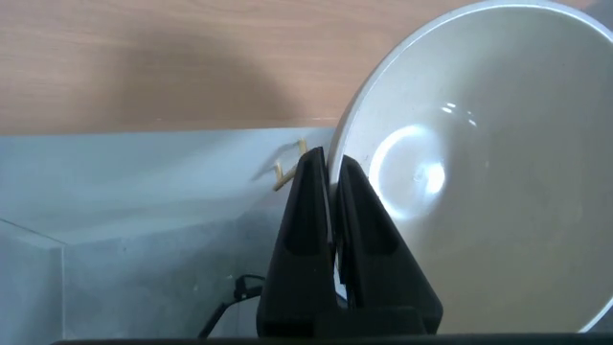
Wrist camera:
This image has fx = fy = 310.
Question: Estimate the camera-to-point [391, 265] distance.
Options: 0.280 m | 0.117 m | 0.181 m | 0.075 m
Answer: 0.075 m

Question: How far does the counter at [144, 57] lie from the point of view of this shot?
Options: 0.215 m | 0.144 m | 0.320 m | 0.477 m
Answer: 0.215 m

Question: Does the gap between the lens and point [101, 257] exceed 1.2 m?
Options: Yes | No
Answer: No

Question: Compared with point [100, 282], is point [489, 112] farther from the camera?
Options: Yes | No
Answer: No

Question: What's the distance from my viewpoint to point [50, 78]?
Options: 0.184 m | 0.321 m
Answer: 0.184 m

